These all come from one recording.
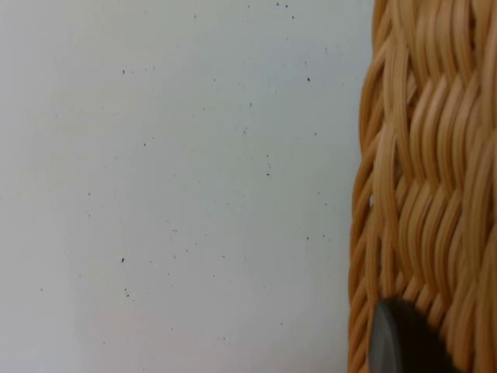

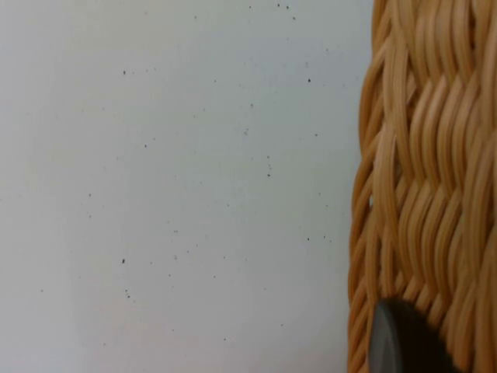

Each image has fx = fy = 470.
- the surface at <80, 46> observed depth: 17.4 cm.
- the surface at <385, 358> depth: 10.6 cm.
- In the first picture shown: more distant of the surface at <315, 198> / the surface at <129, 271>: The surface at <315, 198>.
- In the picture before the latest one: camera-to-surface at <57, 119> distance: 17.3 cm.
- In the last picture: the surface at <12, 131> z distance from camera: 16.7 cm.
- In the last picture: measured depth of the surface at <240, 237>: 21.1 cm.
